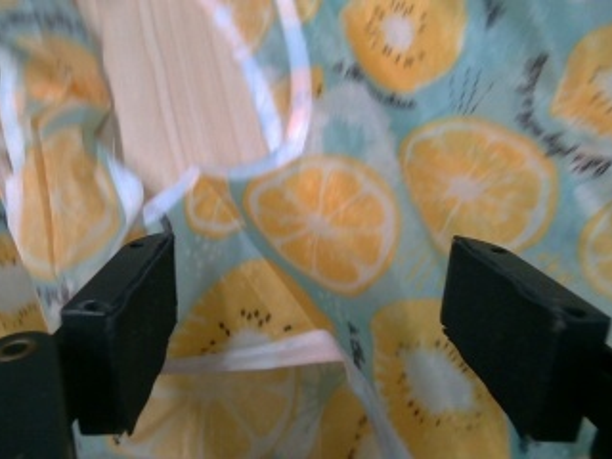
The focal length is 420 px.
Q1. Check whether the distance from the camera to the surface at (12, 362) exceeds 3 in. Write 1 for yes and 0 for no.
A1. 0

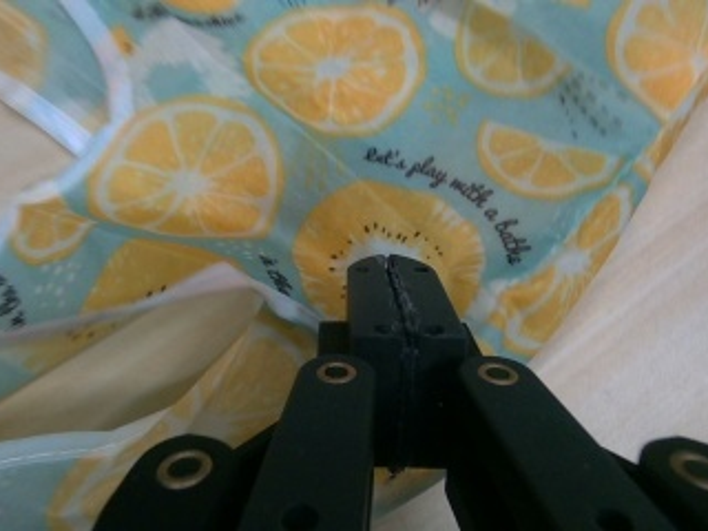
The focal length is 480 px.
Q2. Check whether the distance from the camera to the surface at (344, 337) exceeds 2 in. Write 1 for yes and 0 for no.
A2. 1

